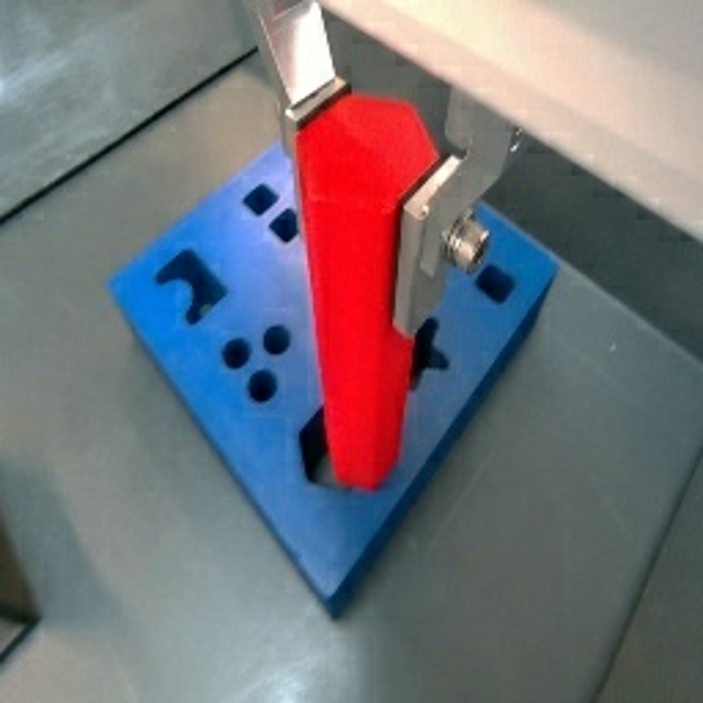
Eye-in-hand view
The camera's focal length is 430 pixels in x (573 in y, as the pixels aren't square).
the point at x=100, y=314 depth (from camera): 35.5 centimetres
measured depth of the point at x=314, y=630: 24.9 centimetres
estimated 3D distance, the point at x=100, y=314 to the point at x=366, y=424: 28.1 centimetres
